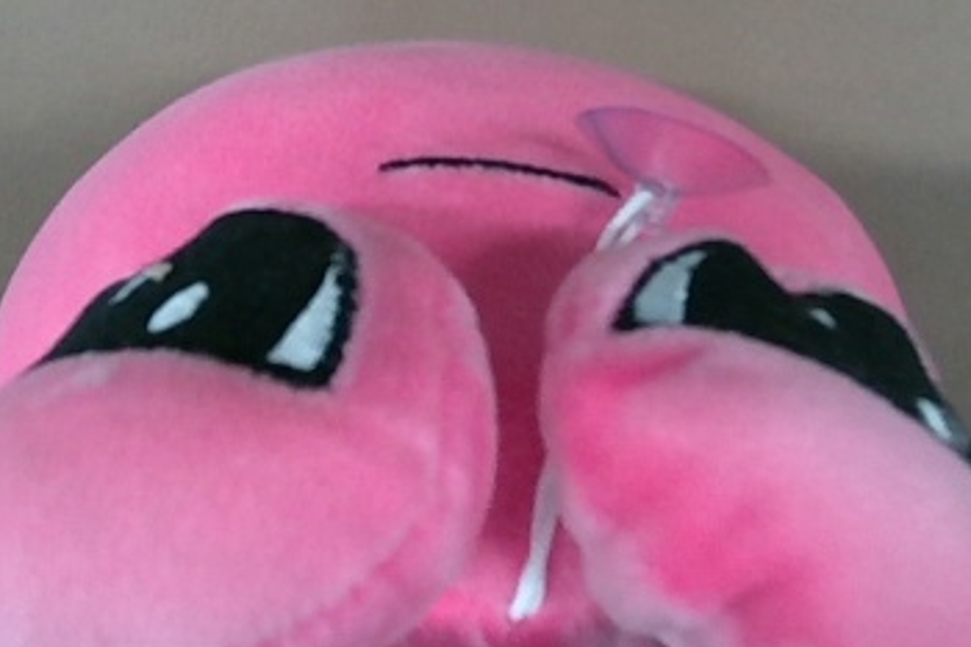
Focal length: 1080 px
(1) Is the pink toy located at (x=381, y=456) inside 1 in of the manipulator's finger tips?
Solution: No.
